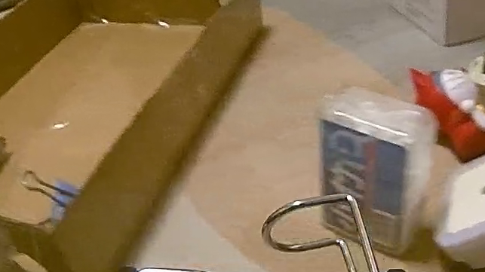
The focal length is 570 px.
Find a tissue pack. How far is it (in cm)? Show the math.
Pixel: (373, 166)
Edges: (319, 163), (430, 179)
Size in the image = sqrt((430 - 319)^2 + (179 - 163)^2) = 112 px
Actual size ≈ 5.7 cm
Distance from the camera = focal length * actual size / size in the image = 570 * 5.7 / 112 = 29.0 cm
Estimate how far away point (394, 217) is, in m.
0.283
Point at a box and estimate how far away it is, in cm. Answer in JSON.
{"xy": [112, 90], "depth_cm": 46.9}
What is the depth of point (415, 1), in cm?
49.9
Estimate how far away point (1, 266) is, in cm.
29.3
